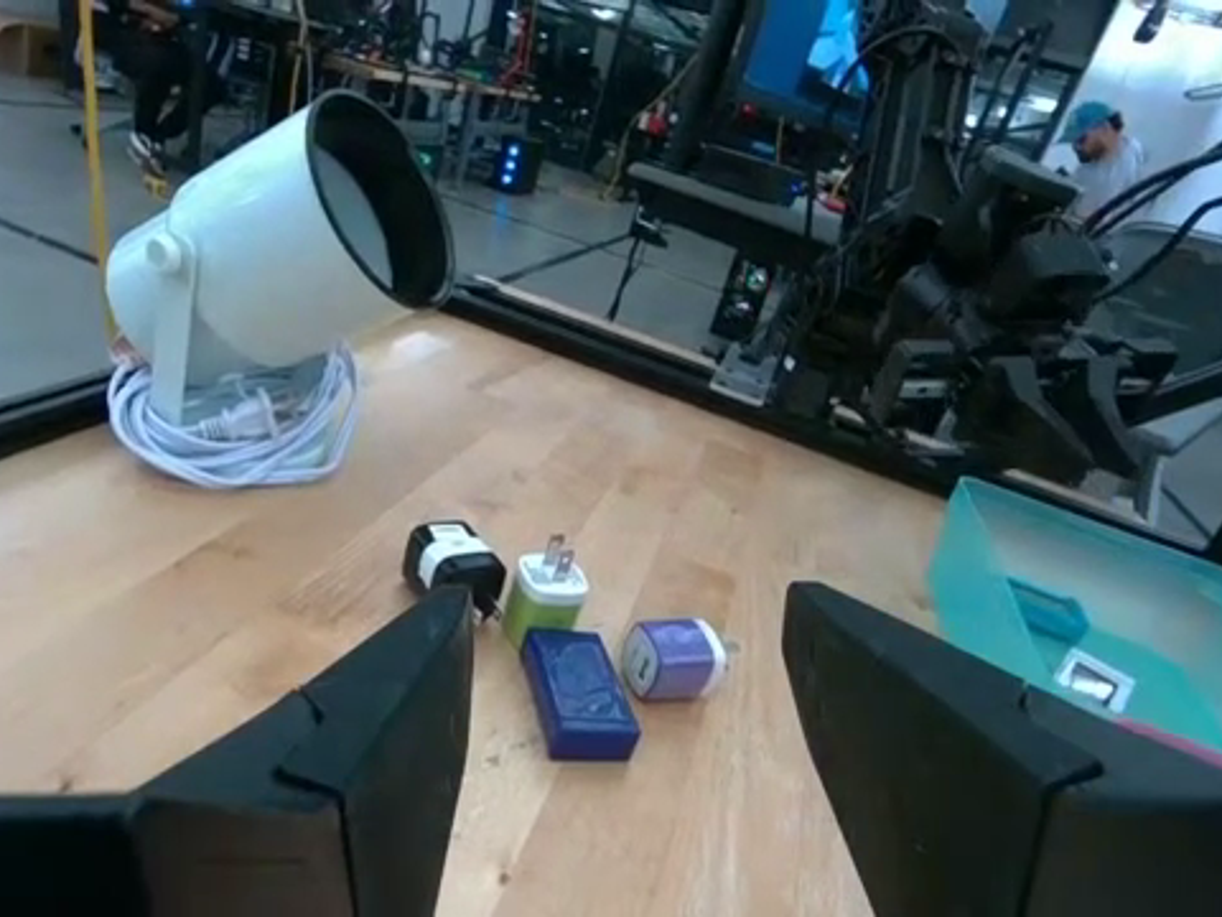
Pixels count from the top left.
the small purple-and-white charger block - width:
4.5cm
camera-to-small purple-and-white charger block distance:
35.3cm
